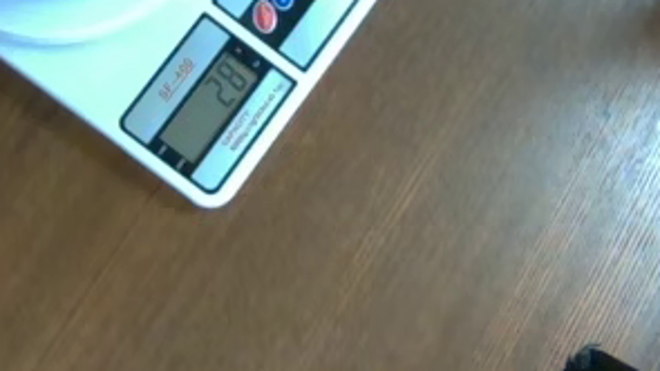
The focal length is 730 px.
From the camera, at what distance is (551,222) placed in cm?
37.2

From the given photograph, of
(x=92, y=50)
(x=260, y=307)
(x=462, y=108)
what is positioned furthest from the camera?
(x=462, y=108)

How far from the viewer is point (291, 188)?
354mm

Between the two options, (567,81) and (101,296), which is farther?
(567,81)

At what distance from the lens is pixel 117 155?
34.2 centimetres

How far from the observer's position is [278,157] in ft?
1.164

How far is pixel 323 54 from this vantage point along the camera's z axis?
34.9 centimetres

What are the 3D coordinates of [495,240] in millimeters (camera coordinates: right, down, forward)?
(78, 26, 367)

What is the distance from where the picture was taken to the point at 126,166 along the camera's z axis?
342 mm

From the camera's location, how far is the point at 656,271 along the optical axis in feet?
1.238

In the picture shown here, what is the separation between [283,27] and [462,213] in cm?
12.5

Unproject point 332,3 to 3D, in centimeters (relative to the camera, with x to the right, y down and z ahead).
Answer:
(0.0, -8.9, 35.2)

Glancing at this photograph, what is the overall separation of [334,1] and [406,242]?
0.122 metres

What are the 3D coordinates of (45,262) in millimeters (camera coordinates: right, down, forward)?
(-134, 37, 331)

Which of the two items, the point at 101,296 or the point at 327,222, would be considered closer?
the point at 101,296

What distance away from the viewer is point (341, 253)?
35.4cm

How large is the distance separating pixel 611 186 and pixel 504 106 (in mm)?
65

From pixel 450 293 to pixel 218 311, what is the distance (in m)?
0.110

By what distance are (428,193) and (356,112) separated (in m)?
0.052

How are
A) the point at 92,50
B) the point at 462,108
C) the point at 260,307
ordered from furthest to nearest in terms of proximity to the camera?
the point at 462,108, the point at 260,307, the point at 92,50

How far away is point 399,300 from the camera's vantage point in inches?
13.99

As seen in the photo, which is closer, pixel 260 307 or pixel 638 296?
pixel 260 307

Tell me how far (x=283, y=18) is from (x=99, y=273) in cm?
14.9
